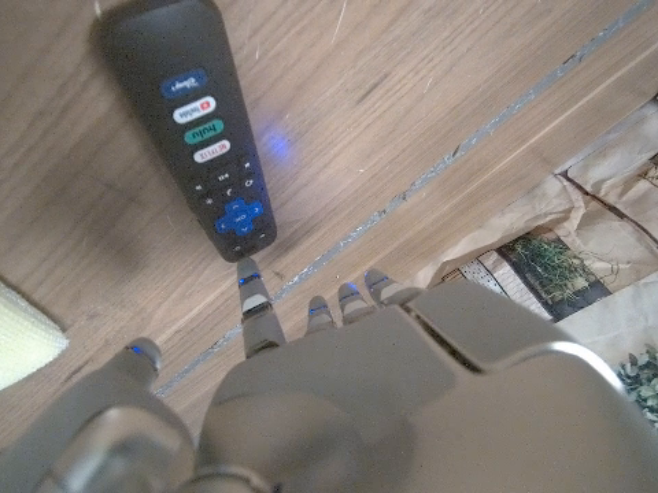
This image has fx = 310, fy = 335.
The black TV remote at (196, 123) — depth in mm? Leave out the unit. 118
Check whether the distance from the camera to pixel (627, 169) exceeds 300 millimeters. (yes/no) Yes
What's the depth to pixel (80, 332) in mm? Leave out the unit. 195
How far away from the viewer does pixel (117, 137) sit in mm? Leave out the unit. 124
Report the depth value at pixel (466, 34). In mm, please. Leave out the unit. 194
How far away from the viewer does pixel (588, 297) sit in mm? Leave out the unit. 438
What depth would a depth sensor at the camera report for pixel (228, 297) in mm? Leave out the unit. 266
